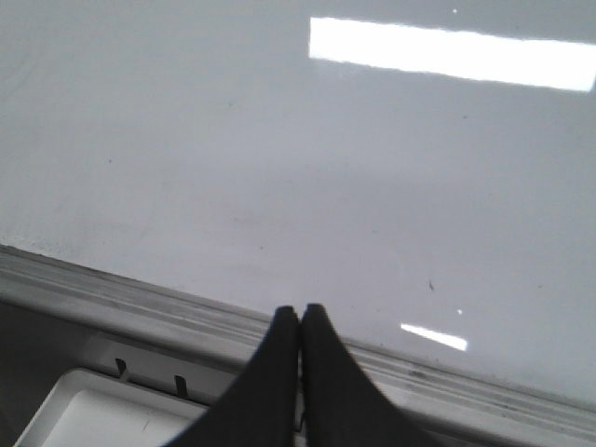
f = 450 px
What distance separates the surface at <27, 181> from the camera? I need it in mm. 198
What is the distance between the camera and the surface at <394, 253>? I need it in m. 0.175
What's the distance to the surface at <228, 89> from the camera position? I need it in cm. 19.2
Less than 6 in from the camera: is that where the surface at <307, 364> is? yes
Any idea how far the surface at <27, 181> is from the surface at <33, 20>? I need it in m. 0.073
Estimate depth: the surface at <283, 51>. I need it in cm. 19.1
